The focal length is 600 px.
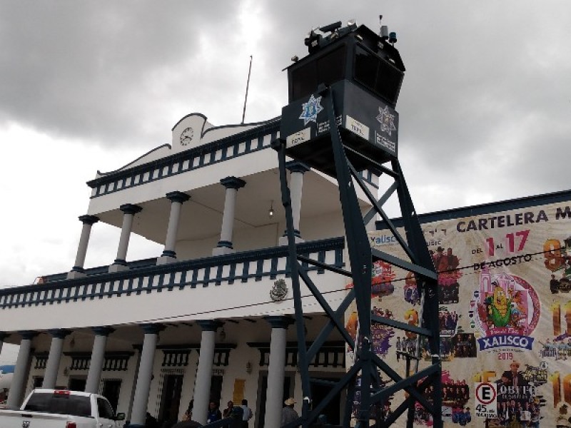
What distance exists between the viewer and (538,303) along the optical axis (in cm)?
1160

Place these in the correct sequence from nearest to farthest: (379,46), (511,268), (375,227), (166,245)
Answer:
(379,46)
(511,268)
(375,227)
(166,245)

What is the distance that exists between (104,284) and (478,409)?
13.7 meters

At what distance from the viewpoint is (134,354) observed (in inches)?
947

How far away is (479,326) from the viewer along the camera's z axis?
1219cm

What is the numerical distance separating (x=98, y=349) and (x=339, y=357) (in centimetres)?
836

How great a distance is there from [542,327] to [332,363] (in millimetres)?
7379

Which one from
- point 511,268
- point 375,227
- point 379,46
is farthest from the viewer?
point 375,227

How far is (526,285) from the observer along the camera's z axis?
1183 cm

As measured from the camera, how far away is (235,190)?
61.5 feet

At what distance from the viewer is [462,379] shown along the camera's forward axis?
12.1 metres

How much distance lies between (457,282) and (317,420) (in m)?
5.64

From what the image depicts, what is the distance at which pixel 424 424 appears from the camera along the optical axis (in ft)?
40.5

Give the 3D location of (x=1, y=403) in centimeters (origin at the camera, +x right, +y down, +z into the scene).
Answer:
(-1238, 825, 2616)

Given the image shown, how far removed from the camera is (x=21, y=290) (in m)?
24.3

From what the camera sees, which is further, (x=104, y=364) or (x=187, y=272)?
(x=104, y=364)

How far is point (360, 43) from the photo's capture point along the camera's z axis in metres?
9.09

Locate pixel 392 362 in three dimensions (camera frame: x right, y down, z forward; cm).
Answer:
(236, 325, 1320)

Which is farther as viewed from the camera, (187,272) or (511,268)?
(187,272)

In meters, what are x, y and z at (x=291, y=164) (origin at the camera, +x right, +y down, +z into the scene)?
(0.17, -1.37, 16.62)

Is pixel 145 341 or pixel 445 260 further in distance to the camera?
pixel 145 341

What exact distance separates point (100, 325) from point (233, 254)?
6506mm

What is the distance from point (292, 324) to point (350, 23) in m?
10.2
